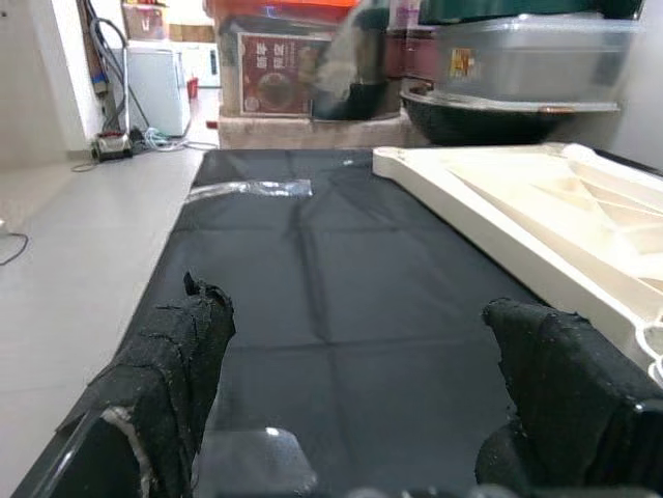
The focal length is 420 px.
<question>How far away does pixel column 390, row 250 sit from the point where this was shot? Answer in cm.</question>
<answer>41.1</answer>
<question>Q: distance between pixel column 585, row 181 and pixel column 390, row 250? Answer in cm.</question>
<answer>33.5</answer>
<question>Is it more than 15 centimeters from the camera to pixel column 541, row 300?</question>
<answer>Yes</answer>
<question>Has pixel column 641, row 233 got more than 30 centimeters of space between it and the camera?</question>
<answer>Yes</answer>
